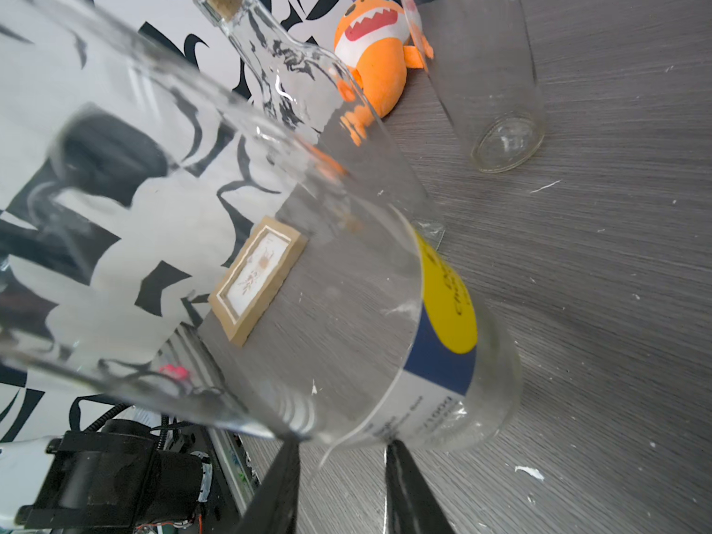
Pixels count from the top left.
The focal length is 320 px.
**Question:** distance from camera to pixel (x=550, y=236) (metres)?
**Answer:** 0.259 m

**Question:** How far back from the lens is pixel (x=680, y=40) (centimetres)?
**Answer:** 27.2 cm

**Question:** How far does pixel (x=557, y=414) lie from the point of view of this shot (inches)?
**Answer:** 8.0 in

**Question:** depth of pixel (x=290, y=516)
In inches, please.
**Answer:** 2.9 in

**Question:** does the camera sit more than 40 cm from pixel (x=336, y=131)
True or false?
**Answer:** False

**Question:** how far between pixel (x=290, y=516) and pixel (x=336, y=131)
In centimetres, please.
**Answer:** 20.2 cm

